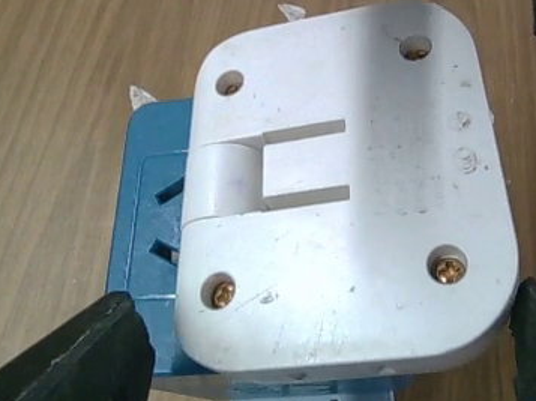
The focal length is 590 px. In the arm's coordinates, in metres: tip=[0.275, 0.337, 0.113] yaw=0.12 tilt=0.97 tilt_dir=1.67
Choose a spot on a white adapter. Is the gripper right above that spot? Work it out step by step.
White adapter: pixel (350, 239)
Spot straight below the gripper: (331, 324)
Gap right in the image ≈ 0.003 m
Gap up in the image ≈ 0.010 m
Image right, in the arm's axes = (cos(yaw), sin(yaw)) = (cos(0.12), sin(0.12)) = (0.993, 0.120)
Image up, in the arm's axes = (-sin(yaw), cos(yaw)) = (-0.120, 0.993)
Move = gap right * image right + gap up * image up = 0.003 * (0.993, 0.120) + 0.010 * (-0.120, 0.993) = (0.002, 0.010) m
Target = tip + move = (0.275, 0.337) + (0.002, 0.010) = (0.277, 0.347) m
Length of the move = sqrt(0.002^2 + 0.010^2) = 0.010 m
Lined up (within 0.02 m)? 0.010 < 0.02, so yes
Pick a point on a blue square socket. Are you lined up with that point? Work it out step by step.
Blue square socket: pixel (147, 232)
Spot straight below the gripper: (331, 324)
Gap right in the image ≈ -0.035 m
Gap up in the image ≈ 0.019 m
Image right, in the arm's axes = (cos(yaw), sin(yaw)) = (cos(0.12), sin(0.12)) = (0.993, 0.120)
Image up, in the arm's axes = (-sin(yaw), cos(yaw)) = (-0.120, 0.993)
Move = gap right * image right + gap up * image up = -0.035 * (0.993, 0.120) + 0.019 * (-0.120, 0.993) = (-0.037, 0.015) m
Target = tip + move = (0.275, 0.337) + (-0.037, 0.015) = (0.238, 0.352) m
Length of the move = sqrt((-0.037)^2 + 0.015^2) = 0.040 m
Lined up (within 0.02 m)? 0.040 >= 0.02, so no
